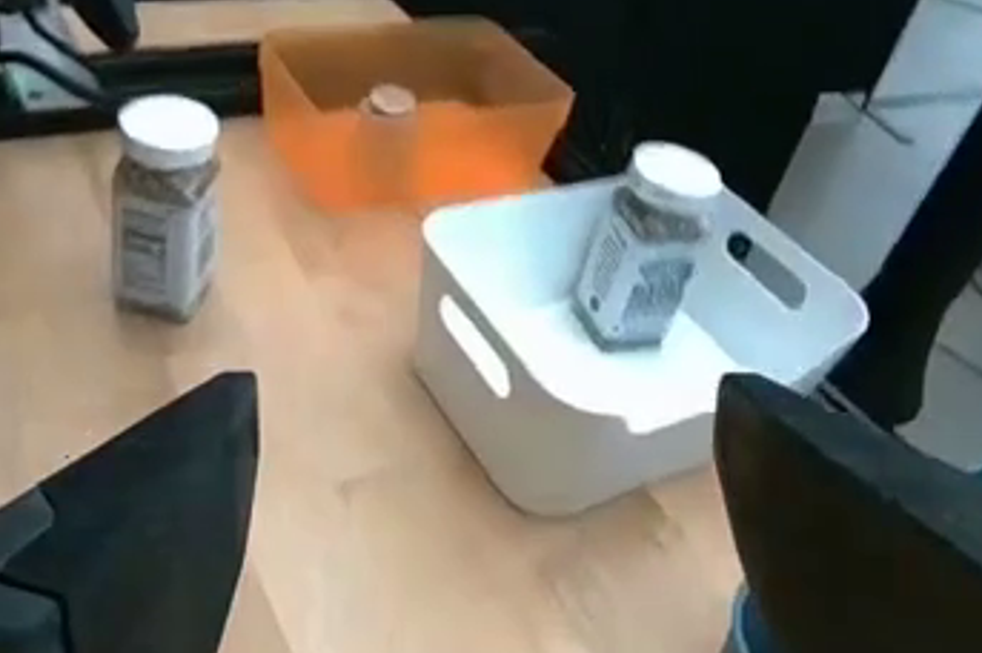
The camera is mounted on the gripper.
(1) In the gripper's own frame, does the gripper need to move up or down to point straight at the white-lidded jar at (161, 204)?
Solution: Down.
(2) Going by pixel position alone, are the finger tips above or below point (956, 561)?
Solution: Above.
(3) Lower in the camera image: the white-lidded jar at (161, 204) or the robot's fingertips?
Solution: The robot's fingertips.
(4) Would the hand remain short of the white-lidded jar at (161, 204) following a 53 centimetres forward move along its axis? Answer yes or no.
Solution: No.
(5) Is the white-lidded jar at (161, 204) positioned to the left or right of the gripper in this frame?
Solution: Left.
